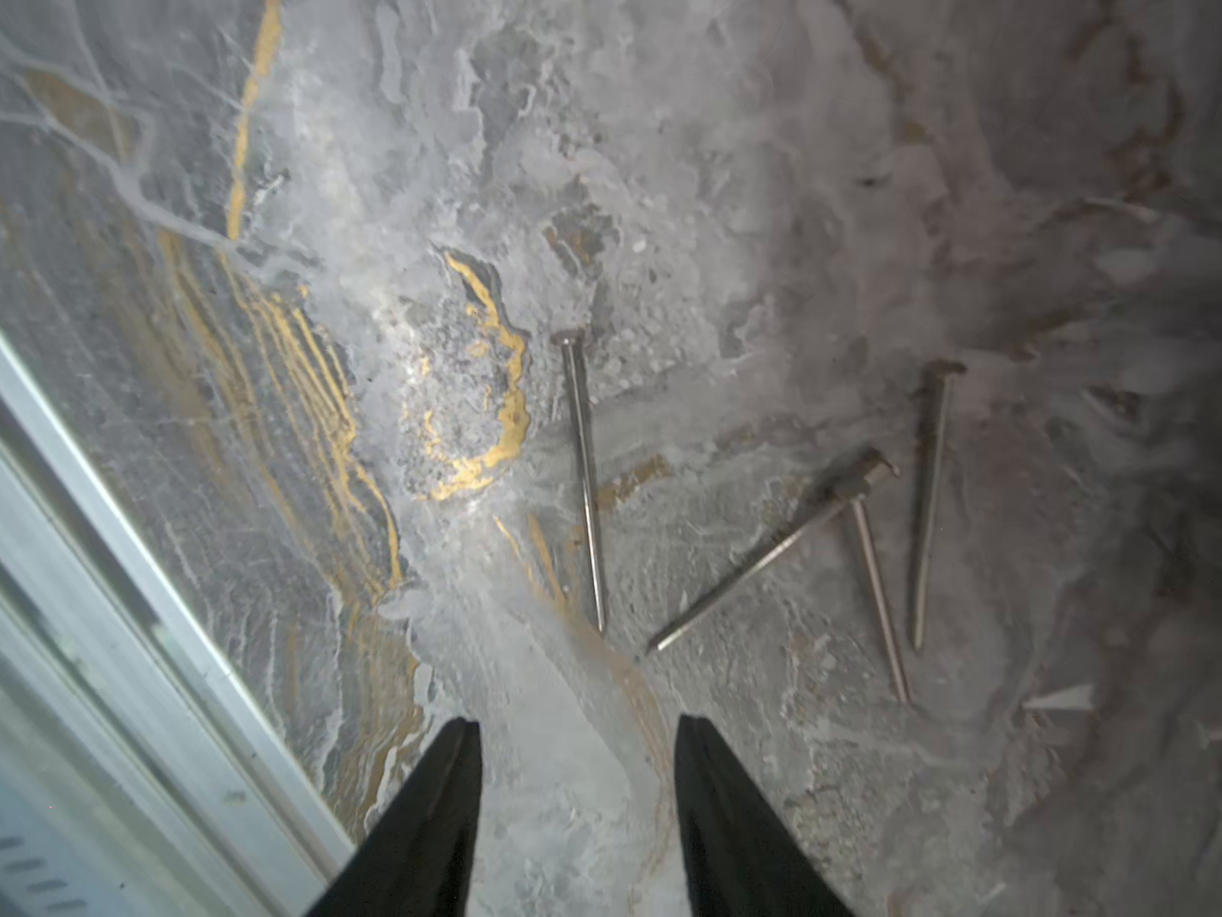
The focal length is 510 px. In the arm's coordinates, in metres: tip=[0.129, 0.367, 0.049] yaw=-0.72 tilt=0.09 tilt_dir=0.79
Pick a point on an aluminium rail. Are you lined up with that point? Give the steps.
Aluminium rail: pixel (37, 475)
Going straight down, the gripper lands at: (593, 607)
Offset right in the picture ~ -0.130 m
Offset up in the picture ~ 0.033 m
Picture right, in the arm's axes = (cos(yaw), sin(yaw)) = (cos(-0.72), sin(-0.72)) = (0.752, -0.659)
Picture up, in the arm's axes = (-sin(yaw), cos(yaw)) = (0.659, 0.752)
Move = offset right * picture right + offset up * picture up = -0.130 * (0.752, -0.659) + 0.033 * (0.659, 0.752) = (-0.076, 0.110) m
New position = tip + move = (0.129, 0.367) + (-0.076, 0.110) = (0.053, 0.477) m
Distance to move = sqrt((-0.076)**2 + 0.110**2) = 0.134 m
Lined up (within 0.02 m)? 0.134 >= 0.02, so no
